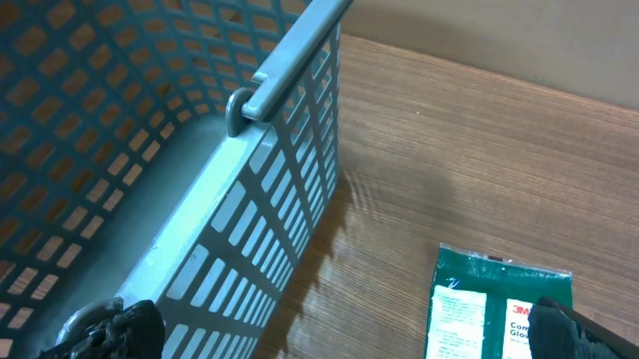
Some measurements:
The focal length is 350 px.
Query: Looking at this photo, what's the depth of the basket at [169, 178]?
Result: roughly 442 millimetres
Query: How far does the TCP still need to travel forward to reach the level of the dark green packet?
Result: roughly 214 millimetres
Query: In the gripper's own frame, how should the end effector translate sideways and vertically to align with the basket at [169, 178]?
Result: 225 millimetres left, then 103 millimetres down
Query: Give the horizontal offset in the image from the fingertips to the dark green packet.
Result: 146 millimetres right
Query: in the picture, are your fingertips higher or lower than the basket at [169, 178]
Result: lower
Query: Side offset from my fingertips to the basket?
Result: 225 millimetres left
